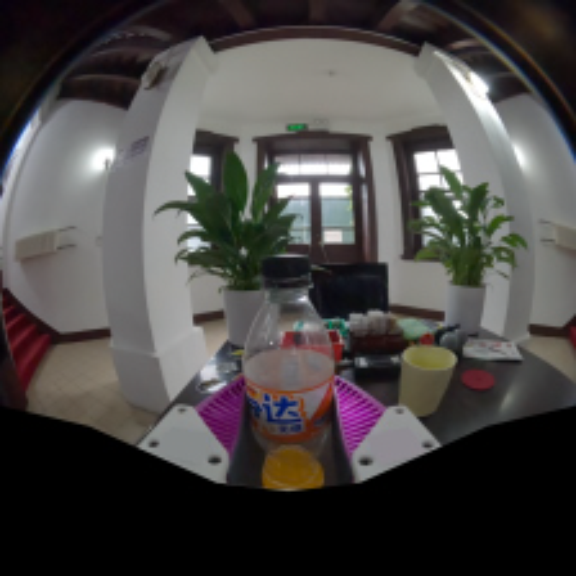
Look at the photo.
Prompt: Please identify which of the dark wooden doorway at (320, 194) and the pale yellow-green cup at (428, 381) is nearest the camera.
(A) the pale yellow-green cup (B) the dark wooden doorway
Response: A

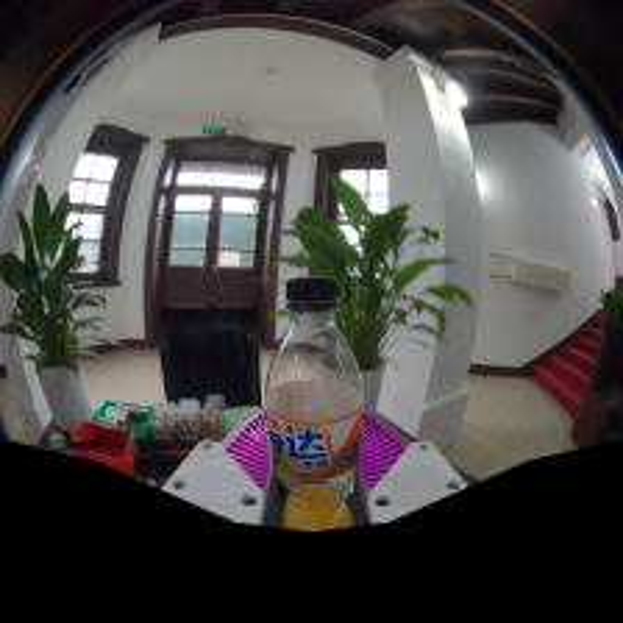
Prompt: Please identify which of the dark double door at (215, 223) and the spot at pixel (371, 226) is nearest the camera.
(A) the spot at pixel (371, 226) (B) the dark double door at (215, 223)
Response: A

